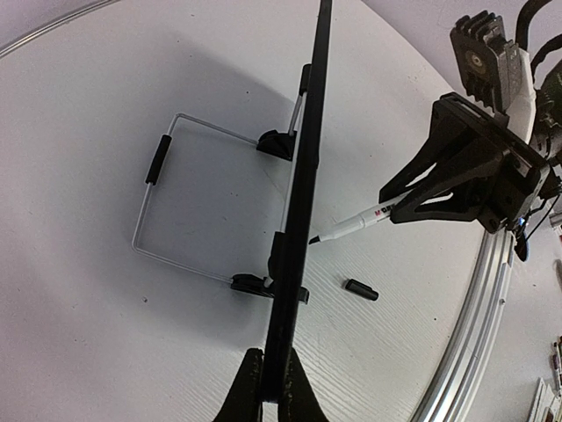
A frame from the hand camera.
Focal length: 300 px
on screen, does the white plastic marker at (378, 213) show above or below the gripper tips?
In the 2D image, the white plastic marker at (378, 213) is above the gripper tips.
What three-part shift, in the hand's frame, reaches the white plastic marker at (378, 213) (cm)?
About 6.3 centimeters right, 0.7 centimeters up and 9.5 centimeters forward.
